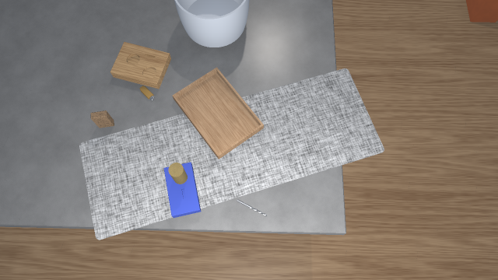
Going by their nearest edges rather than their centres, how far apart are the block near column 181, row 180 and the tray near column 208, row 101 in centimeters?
4.8
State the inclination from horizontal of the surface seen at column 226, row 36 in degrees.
84
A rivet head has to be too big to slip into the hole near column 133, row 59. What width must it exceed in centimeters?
2.8
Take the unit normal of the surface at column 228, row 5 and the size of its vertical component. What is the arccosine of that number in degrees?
0
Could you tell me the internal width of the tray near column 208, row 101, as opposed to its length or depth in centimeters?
10.4
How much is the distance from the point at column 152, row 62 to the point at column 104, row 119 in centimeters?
15.9
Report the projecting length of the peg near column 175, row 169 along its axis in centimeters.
5.3
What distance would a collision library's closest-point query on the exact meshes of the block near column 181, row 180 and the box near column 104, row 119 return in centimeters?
14.6
